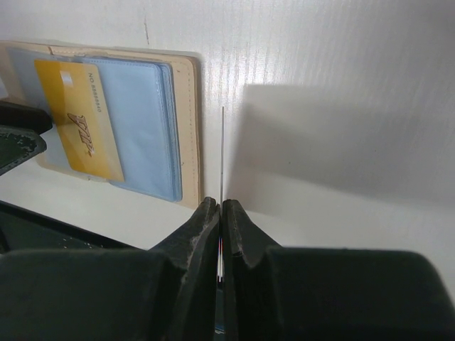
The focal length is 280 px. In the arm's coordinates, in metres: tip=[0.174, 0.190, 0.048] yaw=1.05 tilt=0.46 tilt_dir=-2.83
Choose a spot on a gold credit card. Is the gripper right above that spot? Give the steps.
Gold credit card: at (78, 128)
Where the gripper would land: (241, 169)
Error right in the picture ≈ -0.124 m
Error up in the picture ≈ 0.012 m
Picture right, in the arm's axes = (cos(yaw), sin(yaw)) = (cos(1.05), sin(1.05)) = (0.498, 0.867)
Picture up, in the arm's axes = (-sin(yaw), cos(yaw)) = (-0.867, 0.498)
Move = error right × picture right + error up × picture up = -0.124 × (0.498, 0.867) + 0.012 × (-0.867, 0.498) = (-0.072, -0.102) m
New position = tip + move = (0.174, 0.190) + (-0.072, -0.102) = (0.102, 0.088) m
Length of the move = √((-0.072)² + (-0.102)²) = 0.125 m
Lined up (within 0.02 m)? 0.125 ≥ 0.02, so no
